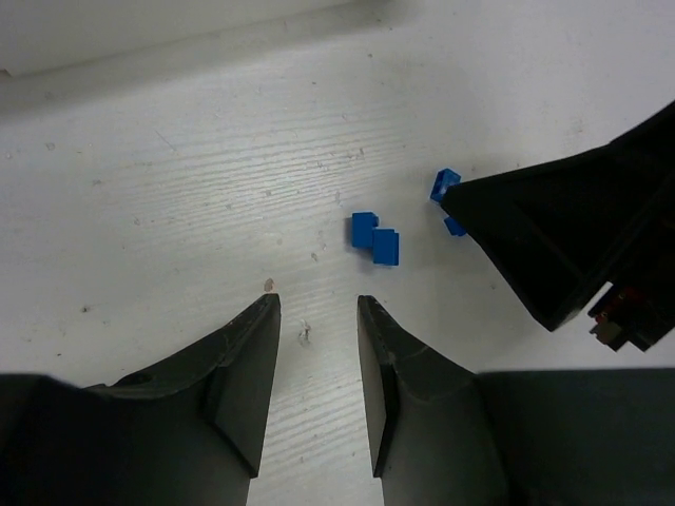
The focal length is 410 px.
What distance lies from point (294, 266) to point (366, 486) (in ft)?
0.35

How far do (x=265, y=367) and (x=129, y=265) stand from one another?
77 millimetres

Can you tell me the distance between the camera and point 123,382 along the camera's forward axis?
0.07 m

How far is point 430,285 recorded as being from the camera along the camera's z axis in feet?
0.69

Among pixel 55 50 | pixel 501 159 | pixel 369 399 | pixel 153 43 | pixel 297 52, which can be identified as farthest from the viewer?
pixel 501 159

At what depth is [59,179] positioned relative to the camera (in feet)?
0.50

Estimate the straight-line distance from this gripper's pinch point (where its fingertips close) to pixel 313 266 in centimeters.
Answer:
4.1

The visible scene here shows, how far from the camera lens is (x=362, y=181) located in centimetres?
20.0

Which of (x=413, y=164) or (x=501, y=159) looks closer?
(x=413, y=164)

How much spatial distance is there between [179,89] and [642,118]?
0.30 metres

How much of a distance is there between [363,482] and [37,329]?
14.8 cm

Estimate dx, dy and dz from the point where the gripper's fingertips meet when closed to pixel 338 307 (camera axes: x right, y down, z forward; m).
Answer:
(0.005, 0.006, 0.041)

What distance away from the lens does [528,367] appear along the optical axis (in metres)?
0.23

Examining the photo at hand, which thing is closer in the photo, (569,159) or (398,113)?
(569,159)

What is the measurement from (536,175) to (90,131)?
0.17m

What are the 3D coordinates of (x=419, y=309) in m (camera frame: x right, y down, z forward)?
(0.039, 0.025, 0.207)

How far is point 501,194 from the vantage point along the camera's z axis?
171 millimetres

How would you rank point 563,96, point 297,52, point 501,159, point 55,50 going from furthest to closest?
point 563,96
point 501,159
point 297,52
point 55,50

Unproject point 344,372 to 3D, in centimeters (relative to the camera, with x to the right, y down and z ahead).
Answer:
(0.2, 5.2, 18.9)

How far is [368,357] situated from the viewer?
109mm

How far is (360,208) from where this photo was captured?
199 millimetres

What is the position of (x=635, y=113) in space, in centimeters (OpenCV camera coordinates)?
(20.5, -10.1, 28.4)

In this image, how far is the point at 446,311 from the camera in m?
0.21

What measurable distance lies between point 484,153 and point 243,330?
0.592ft

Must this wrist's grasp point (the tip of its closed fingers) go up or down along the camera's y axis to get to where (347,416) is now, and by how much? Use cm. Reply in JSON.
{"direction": "down", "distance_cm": 5.6}

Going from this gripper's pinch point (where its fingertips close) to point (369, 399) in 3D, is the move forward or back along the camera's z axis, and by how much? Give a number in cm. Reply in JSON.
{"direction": "back", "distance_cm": 4.1}

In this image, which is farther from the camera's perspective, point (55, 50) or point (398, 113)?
point (398, 113)
